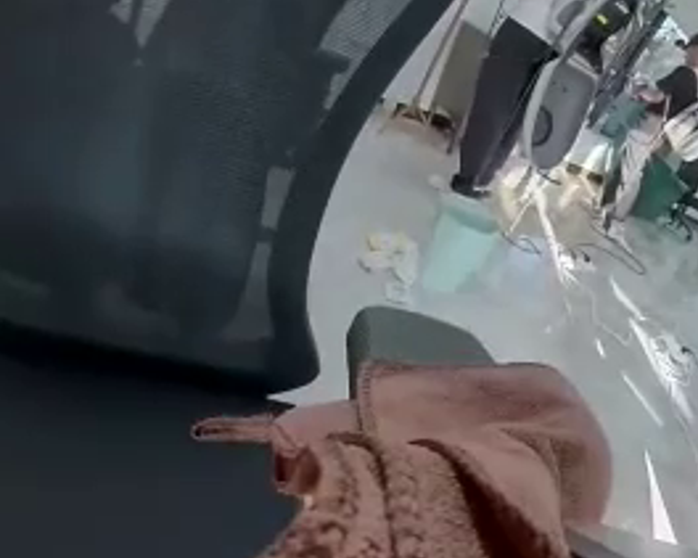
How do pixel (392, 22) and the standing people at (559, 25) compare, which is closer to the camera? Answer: Pixel (392, 22)
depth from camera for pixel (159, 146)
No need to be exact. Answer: Approx. 0.4 metres
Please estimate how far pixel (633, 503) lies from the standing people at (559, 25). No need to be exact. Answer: Approx. 1.8 metres
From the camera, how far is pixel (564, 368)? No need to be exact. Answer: Approx. 1.3 metres
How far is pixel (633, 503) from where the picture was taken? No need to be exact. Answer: Approx. 0.9 metres
